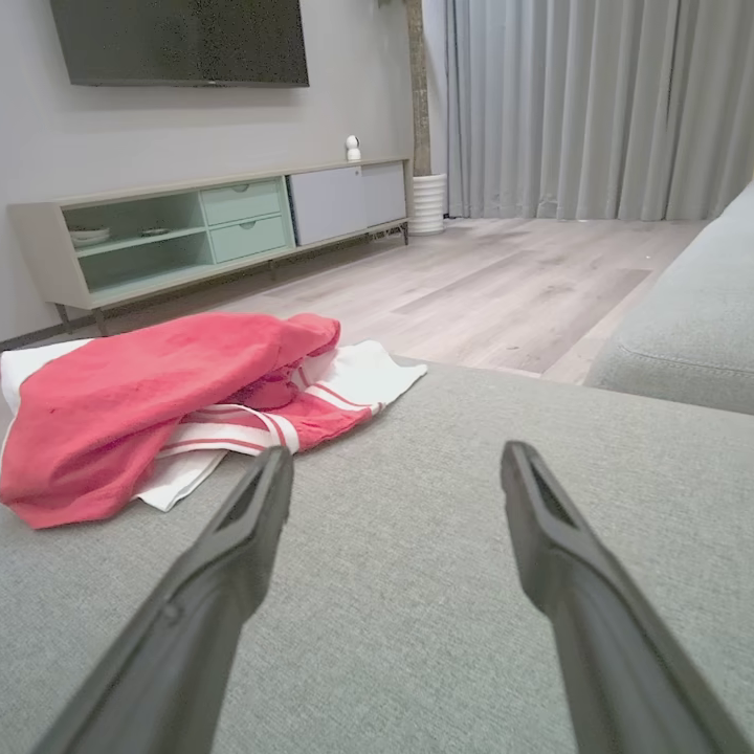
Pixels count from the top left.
Q1. How far is the potted plant near 427,181 from me, looking through this camera?
A1. 3.38m

Q2. Please, the length of the garment near 149,399?
A2. 0.32m

Q3. From the camera, how far is the garment near 149,399?
A3. 0.35m

